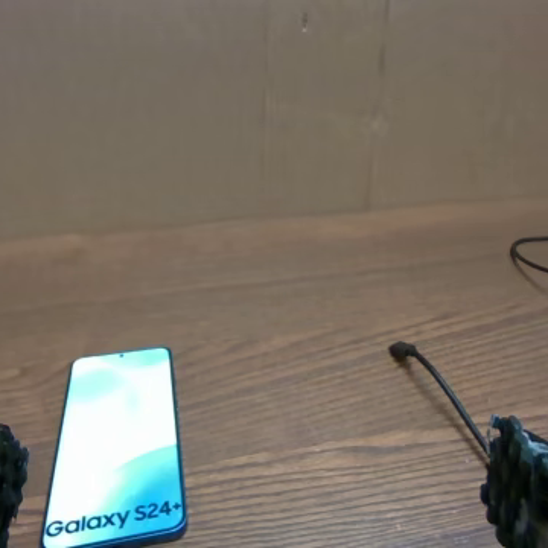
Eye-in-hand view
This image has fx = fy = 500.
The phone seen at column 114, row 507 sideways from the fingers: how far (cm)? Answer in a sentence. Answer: Measured left/right from the fingertips, the phone sits 7.8 cm to the left.
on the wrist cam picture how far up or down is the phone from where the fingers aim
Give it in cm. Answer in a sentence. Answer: In the wrist view, the vertical jog that puts the tool tip in line with the phone is 15.9 cm down.
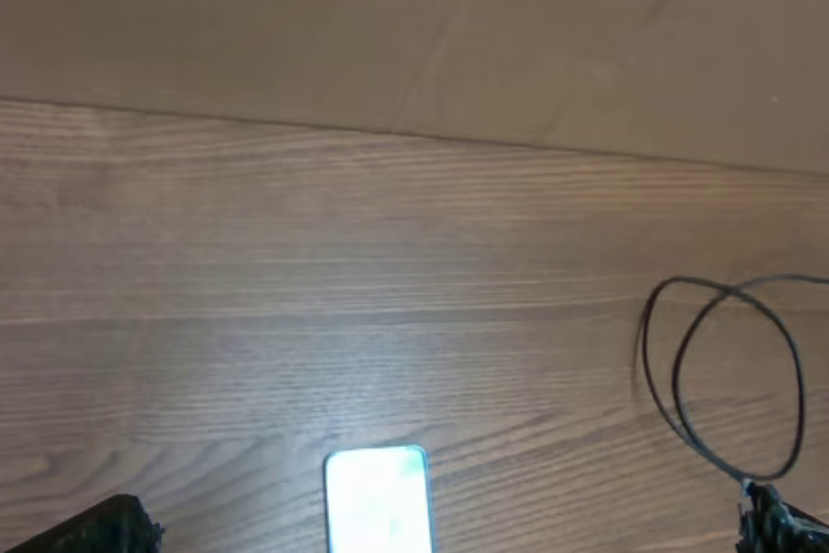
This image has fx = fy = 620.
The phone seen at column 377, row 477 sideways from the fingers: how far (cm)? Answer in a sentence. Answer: Measured left/right from the fingertips, the phone sits 5.5 cm to the left.
